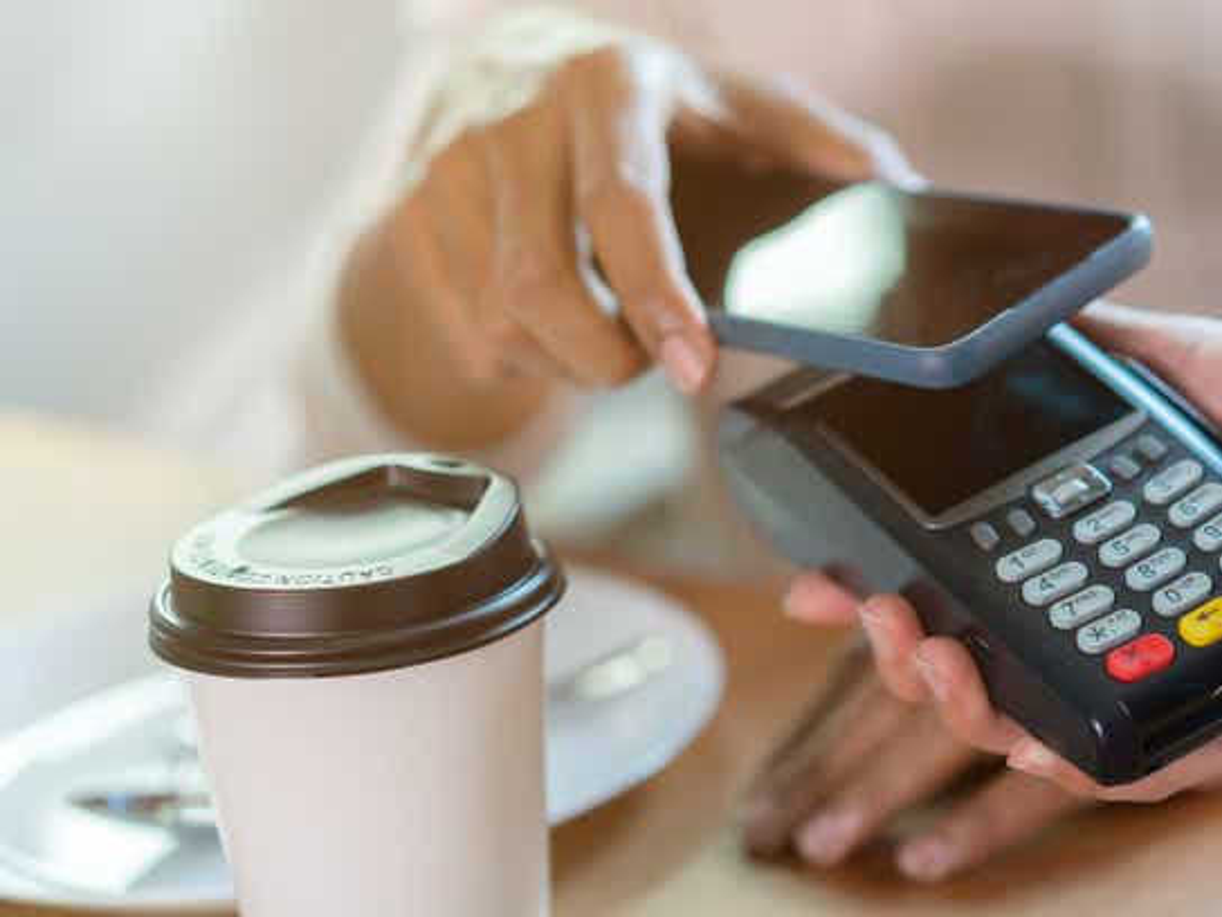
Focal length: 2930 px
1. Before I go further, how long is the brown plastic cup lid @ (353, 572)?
8 centimetres
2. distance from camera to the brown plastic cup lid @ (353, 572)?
63 centimetres
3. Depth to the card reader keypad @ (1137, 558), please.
69 centimetres
